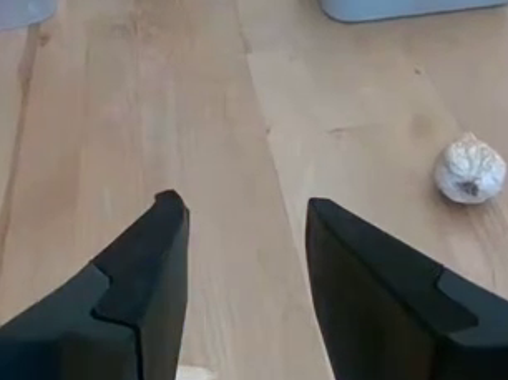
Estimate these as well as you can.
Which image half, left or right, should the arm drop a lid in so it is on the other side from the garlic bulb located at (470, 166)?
left
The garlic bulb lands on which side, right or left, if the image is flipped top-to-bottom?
right
